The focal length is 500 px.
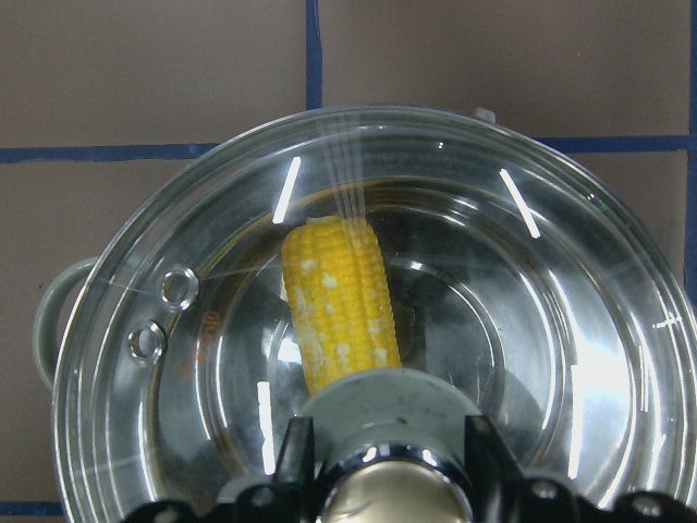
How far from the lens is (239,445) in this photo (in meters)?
0.250

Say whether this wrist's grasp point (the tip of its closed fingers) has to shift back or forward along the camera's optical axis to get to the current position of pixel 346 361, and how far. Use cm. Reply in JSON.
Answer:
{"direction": "forward", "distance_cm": 7.2}

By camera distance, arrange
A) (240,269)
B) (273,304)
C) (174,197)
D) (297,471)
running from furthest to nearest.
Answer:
(273,304) → (240,269) → (174,197) → (297,471)

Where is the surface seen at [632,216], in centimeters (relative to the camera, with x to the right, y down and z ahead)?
(10.5, -1.6, 19.1)

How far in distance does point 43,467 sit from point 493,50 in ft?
1.316

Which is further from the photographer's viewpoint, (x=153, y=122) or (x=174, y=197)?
(x=153, y=122)

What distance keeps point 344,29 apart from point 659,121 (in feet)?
0.675

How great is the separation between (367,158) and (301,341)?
9.3 centimetres

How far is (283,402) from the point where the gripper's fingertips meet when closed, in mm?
112

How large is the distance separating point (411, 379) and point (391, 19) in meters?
0.244

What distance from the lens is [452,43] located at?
0.315m

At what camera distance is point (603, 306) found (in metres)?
0.214

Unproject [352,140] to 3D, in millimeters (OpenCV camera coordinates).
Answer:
(-1, -47, 199)

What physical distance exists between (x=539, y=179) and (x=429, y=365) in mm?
127

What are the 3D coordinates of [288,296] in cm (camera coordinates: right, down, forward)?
(-3.2, 1.9, 24.1)

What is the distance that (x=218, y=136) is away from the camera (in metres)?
0.321

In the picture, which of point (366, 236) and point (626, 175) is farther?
point (626, 175)

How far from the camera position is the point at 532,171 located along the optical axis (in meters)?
0.198

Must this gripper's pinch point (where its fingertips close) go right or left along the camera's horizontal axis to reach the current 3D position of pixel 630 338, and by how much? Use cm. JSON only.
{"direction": "right", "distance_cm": 10.3}

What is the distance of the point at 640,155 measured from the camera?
1.036ft

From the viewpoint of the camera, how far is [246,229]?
0.211 m

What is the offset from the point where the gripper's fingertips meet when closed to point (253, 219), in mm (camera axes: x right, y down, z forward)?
(-53, -76, 49)

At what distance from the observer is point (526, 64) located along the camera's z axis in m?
0.315

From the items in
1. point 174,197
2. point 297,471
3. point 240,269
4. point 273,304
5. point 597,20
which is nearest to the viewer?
point 297,471

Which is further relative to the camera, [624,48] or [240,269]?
[624,48]

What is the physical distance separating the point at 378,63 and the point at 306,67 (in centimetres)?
4.5

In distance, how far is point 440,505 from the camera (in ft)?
0.424
